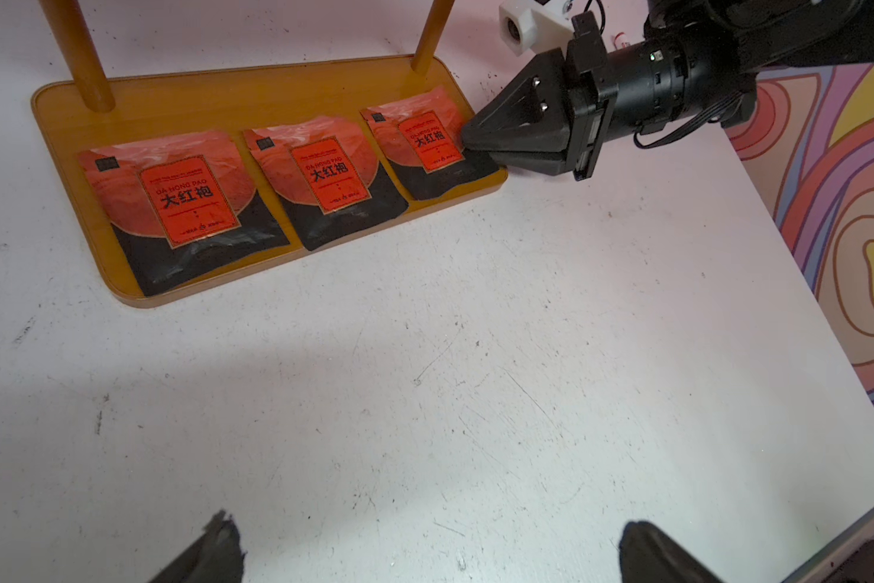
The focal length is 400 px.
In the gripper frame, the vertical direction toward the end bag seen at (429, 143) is up.
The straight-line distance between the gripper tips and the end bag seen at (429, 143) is 29 centimetres.
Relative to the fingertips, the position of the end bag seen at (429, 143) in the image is higher.
